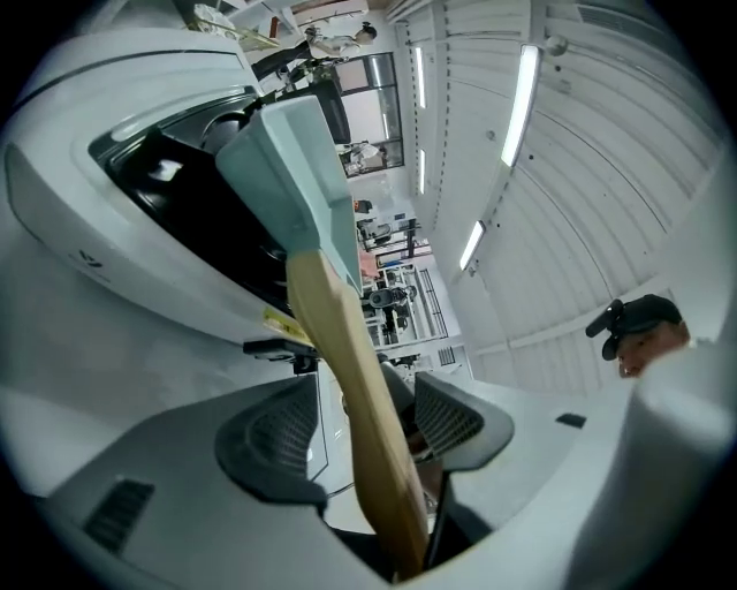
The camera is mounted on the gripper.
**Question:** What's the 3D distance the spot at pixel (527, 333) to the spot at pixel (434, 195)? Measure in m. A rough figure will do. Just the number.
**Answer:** 3.7

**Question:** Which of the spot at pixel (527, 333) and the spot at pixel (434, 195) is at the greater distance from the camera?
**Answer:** spot at pixel (434, 195)

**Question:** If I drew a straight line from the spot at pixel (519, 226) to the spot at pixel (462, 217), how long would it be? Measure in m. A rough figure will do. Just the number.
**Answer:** 1.5

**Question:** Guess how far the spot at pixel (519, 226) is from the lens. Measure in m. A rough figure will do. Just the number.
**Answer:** 1.8

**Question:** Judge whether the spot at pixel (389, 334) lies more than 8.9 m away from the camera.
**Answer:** No.

